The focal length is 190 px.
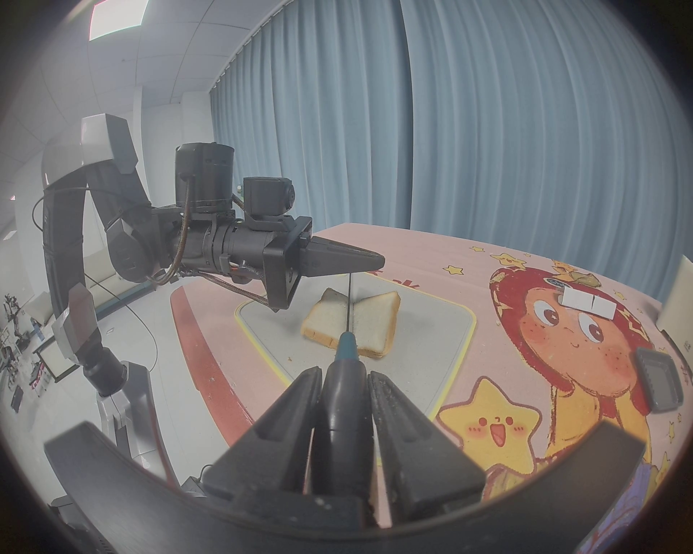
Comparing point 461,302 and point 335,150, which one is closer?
point 461,302

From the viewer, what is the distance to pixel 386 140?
88.1cm

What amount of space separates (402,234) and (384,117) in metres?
0.82

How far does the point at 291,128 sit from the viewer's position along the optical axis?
4.067ft

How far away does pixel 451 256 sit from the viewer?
35.6cm

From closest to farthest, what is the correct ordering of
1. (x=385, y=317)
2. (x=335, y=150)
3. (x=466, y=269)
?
(x=385, y=317), (x=466, y=269), (x=335, y=150)

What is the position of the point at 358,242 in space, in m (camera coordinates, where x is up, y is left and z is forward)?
(0.086, -0.030, 0.462)

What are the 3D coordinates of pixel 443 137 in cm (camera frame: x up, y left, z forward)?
(69.0, -48.1, 72.8)

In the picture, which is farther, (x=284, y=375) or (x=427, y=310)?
(x=427, y=310)

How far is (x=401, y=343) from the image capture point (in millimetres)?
171

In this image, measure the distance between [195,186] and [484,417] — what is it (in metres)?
0.29

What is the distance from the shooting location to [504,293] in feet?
0.75

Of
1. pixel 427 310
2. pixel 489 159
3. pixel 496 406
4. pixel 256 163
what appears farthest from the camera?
pixel 256 163

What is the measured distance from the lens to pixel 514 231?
0.70 metres

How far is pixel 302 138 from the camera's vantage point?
4.017 ft

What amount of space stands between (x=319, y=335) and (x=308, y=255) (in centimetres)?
7.6

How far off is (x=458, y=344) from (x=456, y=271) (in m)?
0.18

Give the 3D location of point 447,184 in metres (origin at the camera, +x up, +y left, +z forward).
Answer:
(0.468, -0.512, 0.818)

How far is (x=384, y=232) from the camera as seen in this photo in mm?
538

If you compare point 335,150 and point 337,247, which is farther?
point 335,150

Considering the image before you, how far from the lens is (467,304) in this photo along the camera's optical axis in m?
0.22

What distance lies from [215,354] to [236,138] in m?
2.62

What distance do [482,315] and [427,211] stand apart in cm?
88.5
